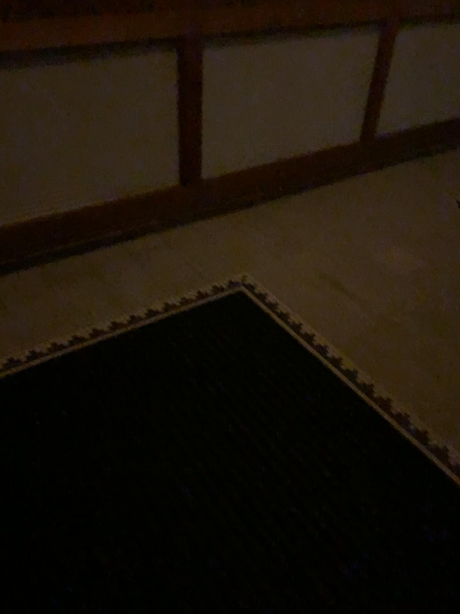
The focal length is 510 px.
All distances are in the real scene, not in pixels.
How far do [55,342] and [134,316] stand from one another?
0.32m

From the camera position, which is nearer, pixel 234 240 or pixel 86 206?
pixel 86 206

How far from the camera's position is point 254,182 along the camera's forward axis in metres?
2.87

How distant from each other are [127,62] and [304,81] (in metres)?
1.04

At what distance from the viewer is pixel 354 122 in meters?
3.09

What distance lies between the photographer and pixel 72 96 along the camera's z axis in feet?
6.79

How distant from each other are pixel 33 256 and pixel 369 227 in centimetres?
169

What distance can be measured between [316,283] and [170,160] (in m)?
0.93

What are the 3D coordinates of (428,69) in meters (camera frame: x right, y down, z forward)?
(1.29, -1.48, 3.28)

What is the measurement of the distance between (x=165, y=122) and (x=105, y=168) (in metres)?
0.35

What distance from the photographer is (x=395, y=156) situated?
3.40 m

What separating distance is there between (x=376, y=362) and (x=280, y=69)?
5.21 ft

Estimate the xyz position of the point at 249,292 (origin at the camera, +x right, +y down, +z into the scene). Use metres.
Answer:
(0.09, -0.03, 2.21)

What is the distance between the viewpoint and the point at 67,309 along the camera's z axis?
6.77 feet

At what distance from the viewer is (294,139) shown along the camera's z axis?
2908 mm

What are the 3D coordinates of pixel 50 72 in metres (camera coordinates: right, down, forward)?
(-0.69, -0.88, 1.98)

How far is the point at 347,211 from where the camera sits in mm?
2859

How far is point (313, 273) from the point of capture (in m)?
2.34

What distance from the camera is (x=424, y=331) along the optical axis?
206 cm
